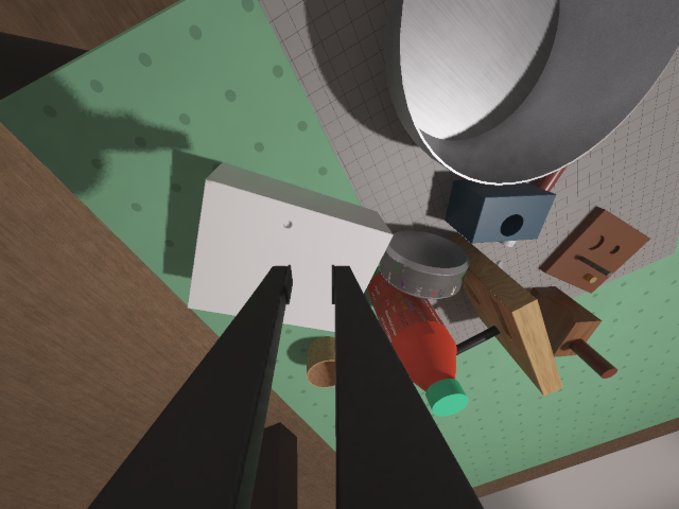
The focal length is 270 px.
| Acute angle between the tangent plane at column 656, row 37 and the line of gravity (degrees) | 4 |
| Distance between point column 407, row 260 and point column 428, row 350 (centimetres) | 8 |
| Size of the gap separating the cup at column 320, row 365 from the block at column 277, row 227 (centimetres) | 6 |
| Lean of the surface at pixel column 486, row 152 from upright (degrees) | 19 |
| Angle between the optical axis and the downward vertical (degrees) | 32 |
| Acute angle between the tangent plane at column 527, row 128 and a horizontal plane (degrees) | 70 |
